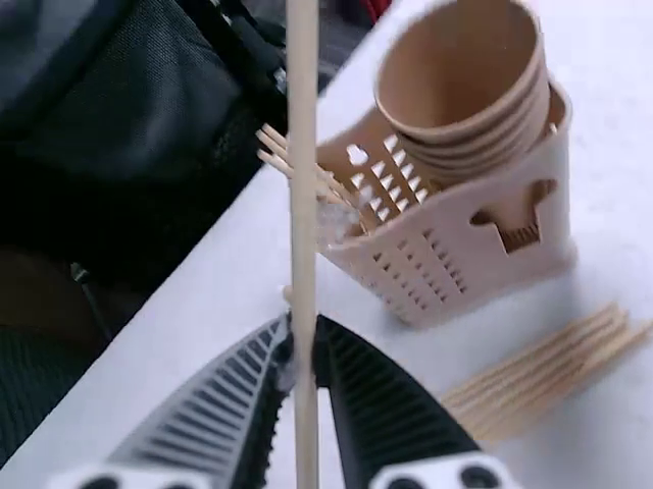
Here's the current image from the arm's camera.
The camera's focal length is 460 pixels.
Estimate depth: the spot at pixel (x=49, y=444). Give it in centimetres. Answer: 51.5
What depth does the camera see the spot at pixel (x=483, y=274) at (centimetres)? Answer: 31.5
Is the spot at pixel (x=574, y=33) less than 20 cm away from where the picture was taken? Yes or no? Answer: no
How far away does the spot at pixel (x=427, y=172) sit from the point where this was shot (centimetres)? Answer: 23.4
